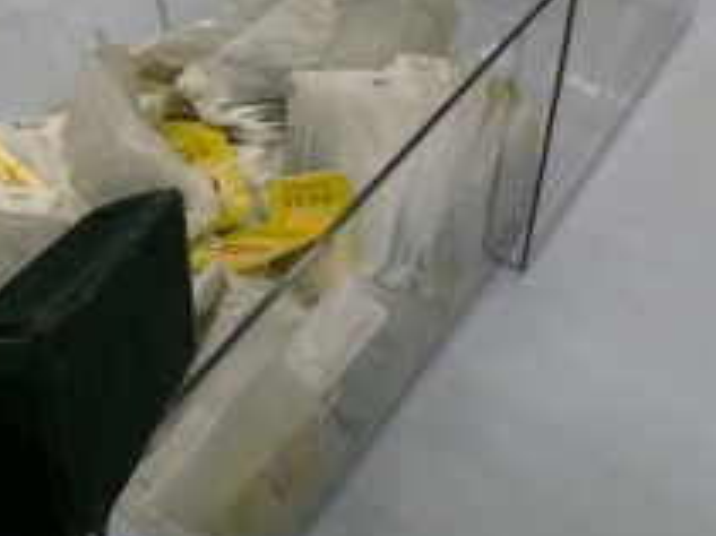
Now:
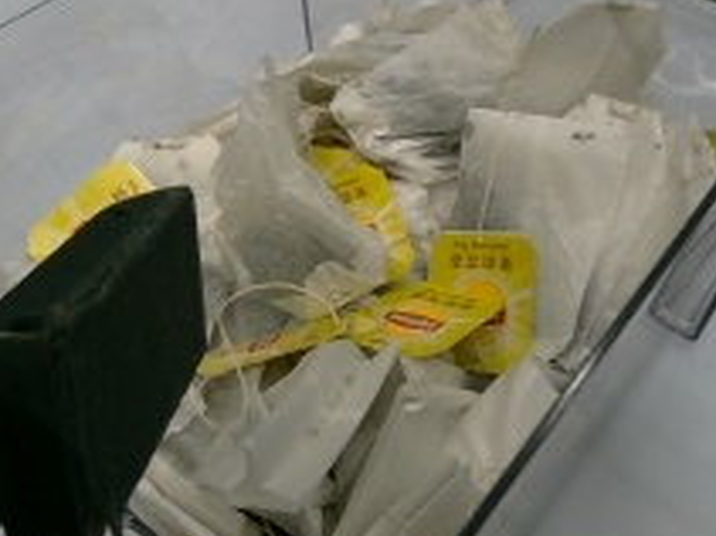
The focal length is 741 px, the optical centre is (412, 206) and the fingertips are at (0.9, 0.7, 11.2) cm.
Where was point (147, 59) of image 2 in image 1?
[12, 57]
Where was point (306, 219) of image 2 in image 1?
[145, 168]
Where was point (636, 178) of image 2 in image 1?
[430, 115]
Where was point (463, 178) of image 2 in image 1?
[290, 131]
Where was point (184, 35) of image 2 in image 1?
[46, 34]
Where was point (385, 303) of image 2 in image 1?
[224, 241]
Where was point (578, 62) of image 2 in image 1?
[383, 26]
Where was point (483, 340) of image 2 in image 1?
[317, 270]
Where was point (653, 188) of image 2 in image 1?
[447, 123]
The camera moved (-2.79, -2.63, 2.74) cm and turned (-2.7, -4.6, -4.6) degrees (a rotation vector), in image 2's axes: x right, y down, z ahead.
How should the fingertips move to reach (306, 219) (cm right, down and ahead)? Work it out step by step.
Same point in image 1: (145, 168)
Lens distortion: small
With the camera's turn undone = (145, 168) rotated by (2.7, 4.6, 4.6) degrees = (215, 116)
Disparity in y = 116 - 219 = -103 px
Pixels from centre = 116 - 206 = -90 px
Depth = (focal length * move down - pixels from centre * move ahead) / disparity = (741 * (-2.63) - (-90) * 2.74) / (-103) = (-1948.83 - (-246.6)) / (-103) = -1702.23 / (-103) = 16.5 cm
Right of the camera = (x - centre x) * depth / focal length = (306 - 412) * 16.5 / 741 = -2.4 cm
Down from the camera = (y - centre y) * depth / focal length = (219 - 206) * 16.5 / 741 = 0.3 cm
Offset = (right, down, depth) - fingertips = (-2.4, 0.3, 16.5) - (0.9, 0.7, 11.2) = (-3.3, -0.4, 5.3) cm
Between the fingers? no
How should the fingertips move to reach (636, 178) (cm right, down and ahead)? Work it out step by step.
Same point in image 1: (430, 115)
Lens distortion: small
With the camera's turn undone = (430, 115) rotated by (2.7, 4.6, 4.6) degrees = (499, 83)
Disparity in x = 499 - 636 = -137 px
Pixels from centre = 499 - 412 = 87 px
Depth = (focal length * move right - pixels from centre * move ahead) / disparity = (741 * (-2.79) - 87 * 2.74) / (-137) = (-2067.39 - 238.38) / (-137) = -2305.77 / (-137) = 16.8 cm
Right of the camera = (x - centre x) * depth / focal length = (636 - 412) * 16.8 / 741 = 5.1 cm
Down from the camera = (y - centre y) * depth / focal length = (178 - 206) * 16.8 / 741 = -0.6 cm
Offset = (right, down, depth) - fingertips = (5.1, -0.6, 16.8) - (0.9, 0.7, 11.2) = (4.2, -1.3, 5.6) cm
Between the fingers? no
